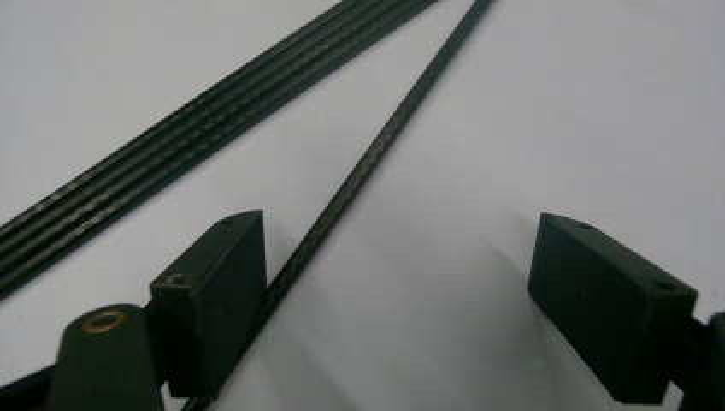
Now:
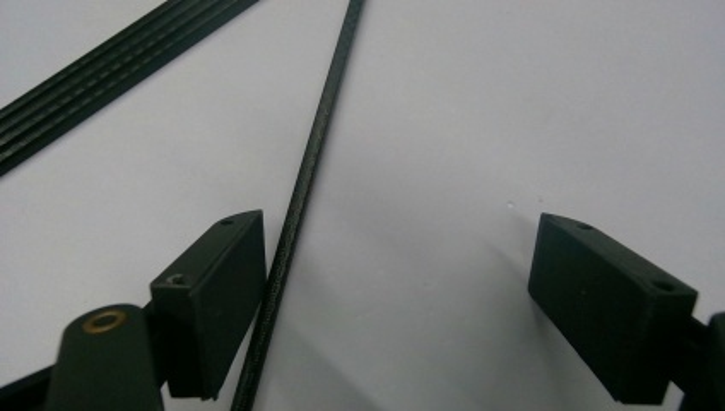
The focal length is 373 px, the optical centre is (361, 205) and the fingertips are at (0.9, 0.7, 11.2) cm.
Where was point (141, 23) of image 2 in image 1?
[235, 77]
